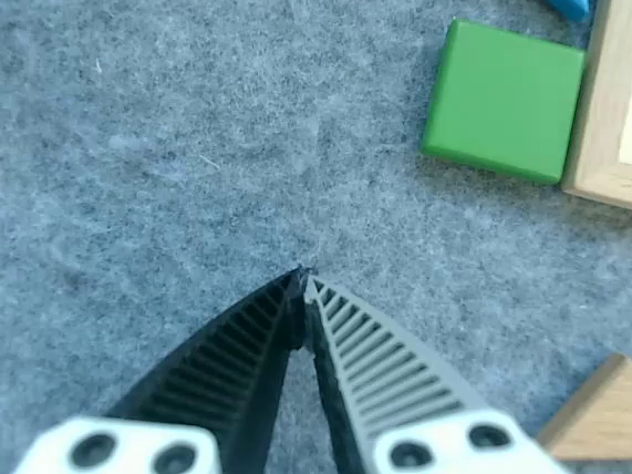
How far into the scene is the green square, counting from the camera? -> about 0.126 m
How much is the width of the green square? -> about 0.036 m
